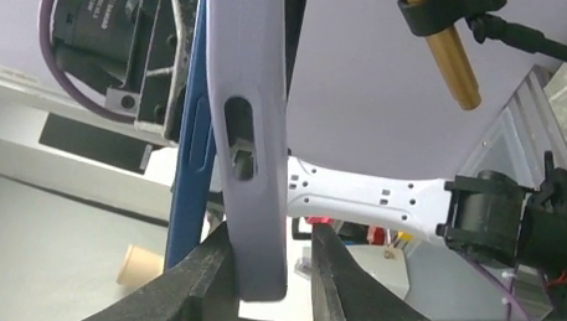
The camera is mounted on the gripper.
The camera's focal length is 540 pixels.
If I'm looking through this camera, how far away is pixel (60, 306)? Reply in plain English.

The distance between the lens and pixel (60, 306) is 3000 millimetres.

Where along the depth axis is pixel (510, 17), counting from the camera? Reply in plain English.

The estimated depth of pixel (510, 17) from the camera is 703 millimetres.

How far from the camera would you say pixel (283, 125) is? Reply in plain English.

From where the picture was taken, pixel (283, 125) is about 115 millimetres away.

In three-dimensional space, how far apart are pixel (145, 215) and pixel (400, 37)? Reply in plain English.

Pixel (145, 215) and pixel (400, 37) are 3059 millimetres apart.

